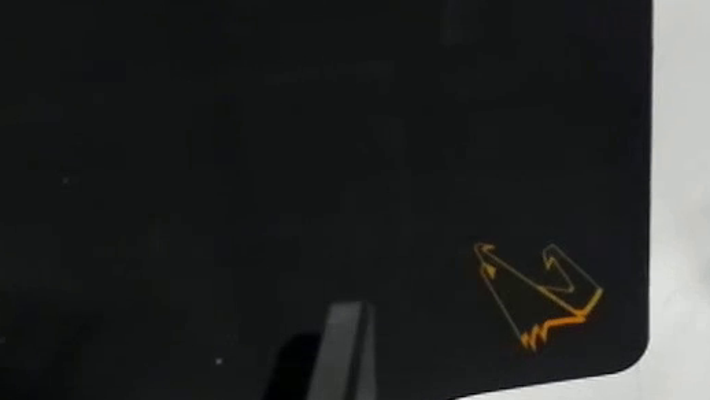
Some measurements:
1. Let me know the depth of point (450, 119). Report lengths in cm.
38.4 cm.
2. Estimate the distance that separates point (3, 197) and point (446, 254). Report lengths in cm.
18.3 cm.
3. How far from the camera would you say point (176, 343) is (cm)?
42.5 cm.
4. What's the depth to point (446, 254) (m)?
0.410 m.
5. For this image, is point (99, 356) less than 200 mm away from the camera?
No.
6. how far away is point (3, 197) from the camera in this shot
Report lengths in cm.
39.2 cm.
